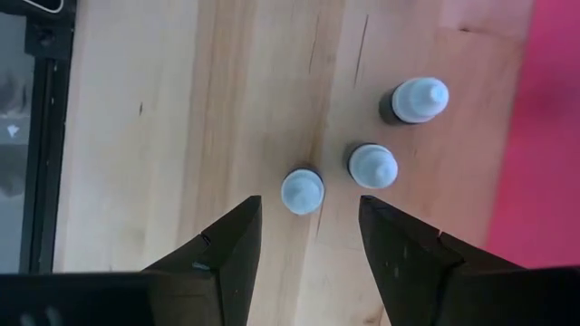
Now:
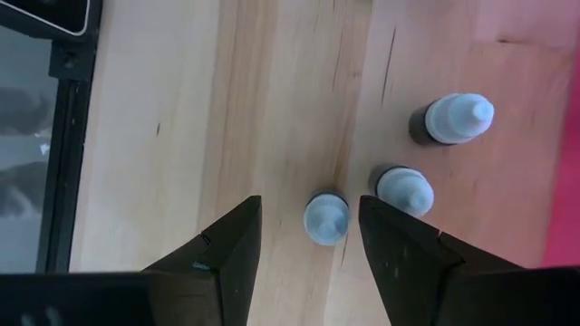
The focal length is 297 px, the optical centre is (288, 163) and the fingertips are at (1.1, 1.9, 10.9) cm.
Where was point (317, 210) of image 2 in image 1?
[294, 183]
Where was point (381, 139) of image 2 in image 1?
[353, 118]
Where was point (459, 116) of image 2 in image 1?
[418, 98]
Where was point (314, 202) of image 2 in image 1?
[291, 177]
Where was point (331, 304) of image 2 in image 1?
[307, 271]
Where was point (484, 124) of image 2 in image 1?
[439, 106]
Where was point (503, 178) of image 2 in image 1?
[458, 155]
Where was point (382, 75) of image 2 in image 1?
[355, 59]
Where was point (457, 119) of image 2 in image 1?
[417, 101]
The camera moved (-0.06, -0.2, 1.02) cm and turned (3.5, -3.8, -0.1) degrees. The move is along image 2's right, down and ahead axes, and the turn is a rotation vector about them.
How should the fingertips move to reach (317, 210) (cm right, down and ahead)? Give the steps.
In image 1: (294, 183)
Lens distortion: small, but the shift is too small to rely on once the turn is undone
Depth by eye ~ 10.8 cm
Right of the camera = (x - centre x) * depth / focal length = (317 - 288) * 10.8 / 297 = 1.1 cm
Down from the camera = (y - centre y) * depth / focal length = (210 - 163) * 10.8 / 297 = 1.7 cm
From the fingertips = (right, down, depth) - fingertips = (1.1, 1.7, 10.8) - (1.1, 1.9, 10.9) = (0.0, -0.2, -0.1) cm
Would the fingertips close on that exact spot? yes
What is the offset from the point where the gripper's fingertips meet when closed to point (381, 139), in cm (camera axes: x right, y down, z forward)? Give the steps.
In image 1: (353, 118)
Lens distortion: small
With the camera's turn undone = (353, 118) rotated by (-3.5, 3.8, 0.1) degrees = (373, 136)
Shift in x = 373 - 381 = -8 px, too small to triangulate
Depth by eye ~ 13.7 cm
Right of the camera = (x - centre x) * depth / focal length = (381 - 288) * 13.7 / 297 = 4.3 cm
Down from the camera = (y - centre y) * depth / focal length = (139 - 163) * 13.7 / 297 = -1.1 cm
From the fingertips = (right, down, depth) - fingertips = (4.3, -1.1, 13.7) - (1.1, 1.9, 10.9) = (3.2, -3.0, 2.8) cm
Would the fingertips close on that exact spot? no
